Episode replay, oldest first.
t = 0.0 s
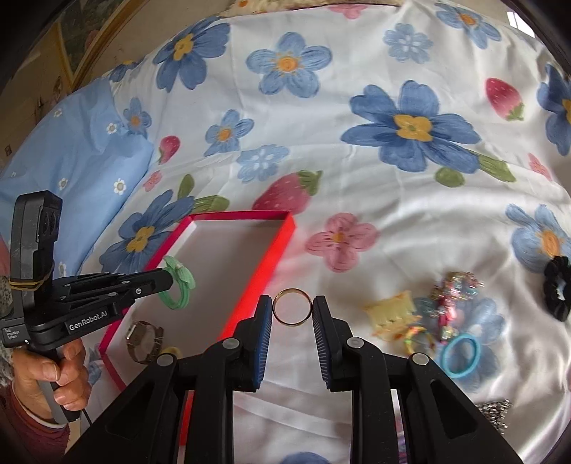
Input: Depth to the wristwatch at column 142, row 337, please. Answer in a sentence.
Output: It's about 0.231 m away.
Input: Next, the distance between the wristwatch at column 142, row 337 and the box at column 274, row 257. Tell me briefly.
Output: About 0.217 m apart.
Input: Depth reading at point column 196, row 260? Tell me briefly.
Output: 0.306 m, roughly.
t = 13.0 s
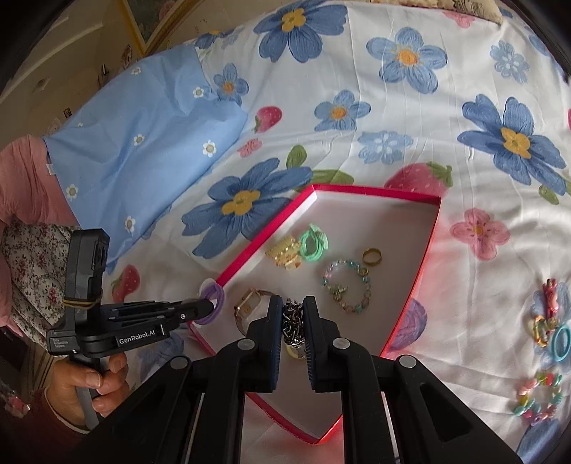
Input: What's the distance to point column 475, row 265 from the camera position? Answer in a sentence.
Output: Its depth is about 0.172 m.
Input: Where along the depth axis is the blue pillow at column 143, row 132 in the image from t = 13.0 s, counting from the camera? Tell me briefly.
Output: 0.575 m from the camera.
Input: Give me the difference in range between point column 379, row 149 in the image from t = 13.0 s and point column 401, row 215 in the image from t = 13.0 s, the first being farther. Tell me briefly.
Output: Something like 0.118 m.
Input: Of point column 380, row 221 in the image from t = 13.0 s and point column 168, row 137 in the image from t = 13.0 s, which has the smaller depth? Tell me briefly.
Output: Point column 380, row 221 in the image from t = 13.0 s.
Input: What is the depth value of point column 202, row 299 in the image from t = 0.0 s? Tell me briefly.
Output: 0.249 m or so.
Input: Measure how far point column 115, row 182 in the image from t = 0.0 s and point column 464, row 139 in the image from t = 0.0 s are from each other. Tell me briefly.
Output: 0.895 m or so.
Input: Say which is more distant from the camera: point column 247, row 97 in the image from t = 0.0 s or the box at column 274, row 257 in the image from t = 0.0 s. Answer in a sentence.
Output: Point column 247, row 97 in the image from t = 0.0 s is further away.
